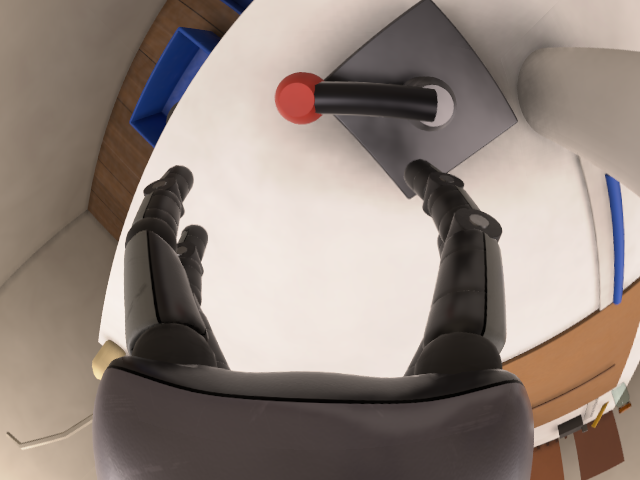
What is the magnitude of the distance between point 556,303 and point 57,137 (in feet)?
5.117

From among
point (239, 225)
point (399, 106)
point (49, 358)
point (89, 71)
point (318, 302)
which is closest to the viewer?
point (399, 106)

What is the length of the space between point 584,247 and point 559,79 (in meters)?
0.199

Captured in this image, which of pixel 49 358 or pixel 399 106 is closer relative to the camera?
pixel 399 106

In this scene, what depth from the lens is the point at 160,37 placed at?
0.728 meters

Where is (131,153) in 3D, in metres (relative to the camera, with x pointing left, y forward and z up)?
(0.946, 1.063, 0.434)

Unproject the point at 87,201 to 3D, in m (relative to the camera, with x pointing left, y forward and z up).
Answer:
(1.553, 1.298, 0.257)

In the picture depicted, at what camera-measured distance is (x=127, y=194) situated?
3.988ft

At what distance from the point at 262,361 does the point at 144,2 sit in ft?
3.982

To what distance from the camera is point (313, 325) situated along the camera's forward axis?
0.308 metres

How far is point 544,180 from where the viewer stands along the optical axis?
162 millimetres

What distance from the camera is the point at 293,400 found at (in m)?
0.030

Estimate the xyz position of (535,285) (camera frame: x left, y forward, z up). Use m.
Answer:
(-0.232, 0.220, -0.049)

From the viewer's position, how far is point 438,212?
92 mm

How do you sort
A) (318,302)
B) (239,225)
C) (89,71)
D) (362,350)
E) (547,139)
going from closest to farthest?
(547,139) < (239,225) < (318,302) < (362,350) < (89,71)

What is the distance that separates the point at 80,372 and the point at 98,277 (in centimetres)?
60.2

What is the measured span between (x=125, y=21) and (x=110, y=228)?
1.314 m

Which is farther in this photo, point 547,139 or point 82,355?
point 82,355

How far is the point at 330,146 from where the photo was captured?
18.6cm

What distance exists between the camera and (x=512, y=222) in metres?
0.189

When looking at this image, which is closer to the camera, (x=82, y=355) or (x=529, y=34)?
(x=529, y=34)

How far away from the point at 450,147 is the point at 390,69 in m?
0.057

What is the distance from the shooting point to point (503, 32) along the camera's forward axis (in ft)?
0.364
